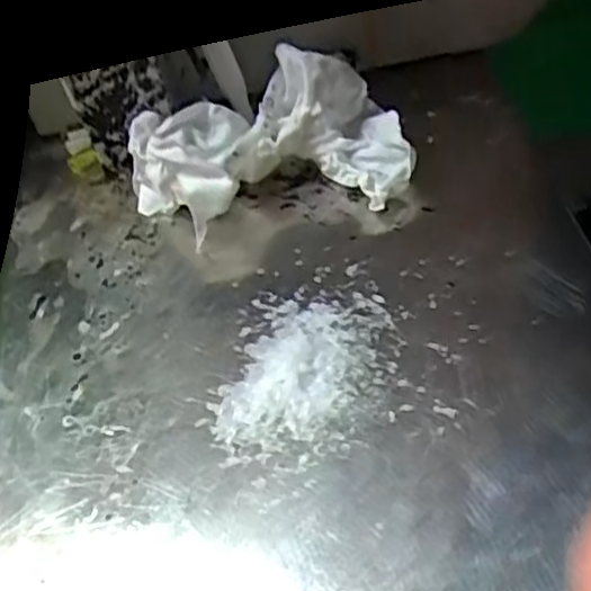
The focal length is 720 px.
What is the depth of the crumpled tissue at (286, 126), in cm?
31.0
